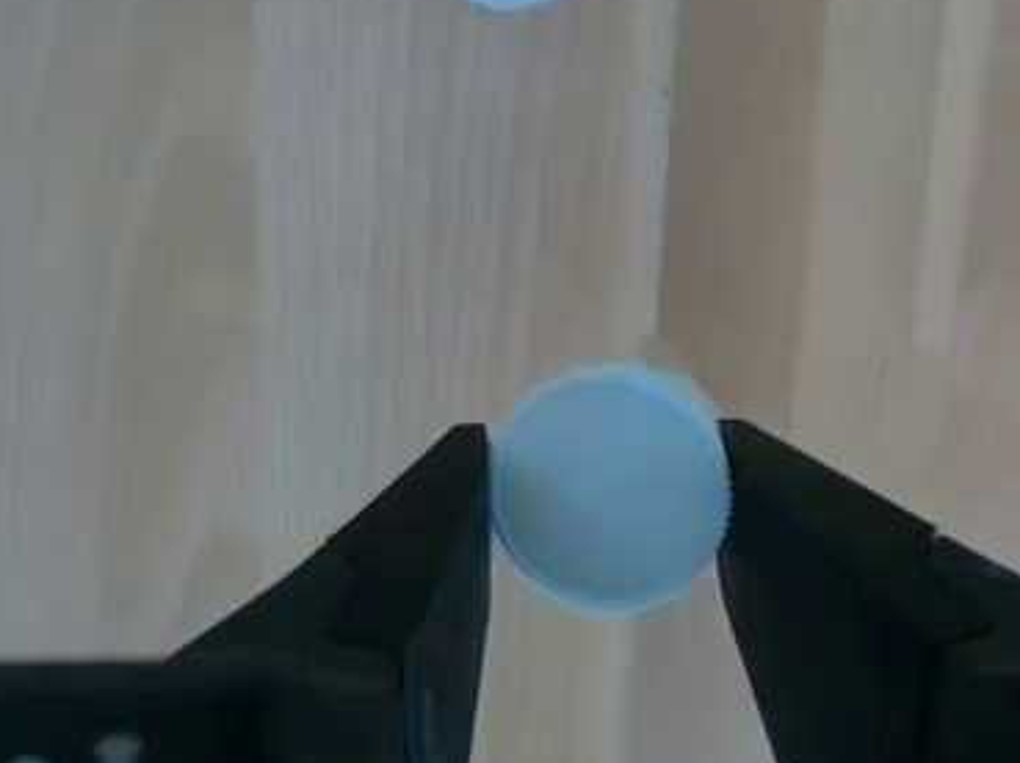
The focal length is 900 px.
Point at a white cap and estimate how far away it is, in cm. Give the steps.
Location: (609, 465)
Edges: (609, 363), (609, 612)
Span in pixels = 612 - 363 = 249 px
Physical span ≈ 2.7 cm
Distance = focal length · physical span / span in pixels = 900 · 2.7 / 249 = 9.8 cm
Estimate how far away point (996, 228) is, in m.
0.25
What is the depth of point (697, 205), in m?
0.25
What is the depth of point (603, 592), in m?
0.10
